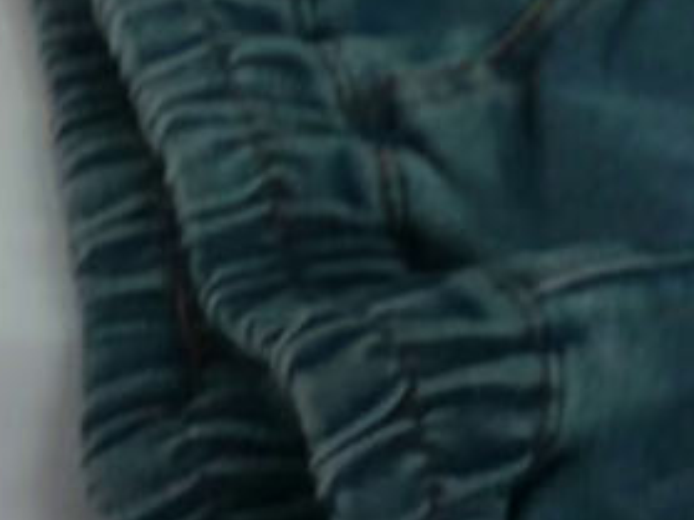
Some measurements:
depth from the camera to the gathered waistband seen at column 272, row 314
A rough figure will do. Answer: 0.24 metres.
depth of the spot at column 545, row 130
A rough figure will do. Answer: 0.29 metres.
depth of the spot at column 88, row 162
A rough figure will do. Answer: 0.27 metres.
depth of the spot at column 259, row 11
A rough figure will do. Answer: 0.28 metres.
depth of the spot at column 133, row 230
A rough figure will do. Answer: 0.26 metres.
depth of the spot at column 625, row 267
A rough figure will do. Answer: 0.26 metres.
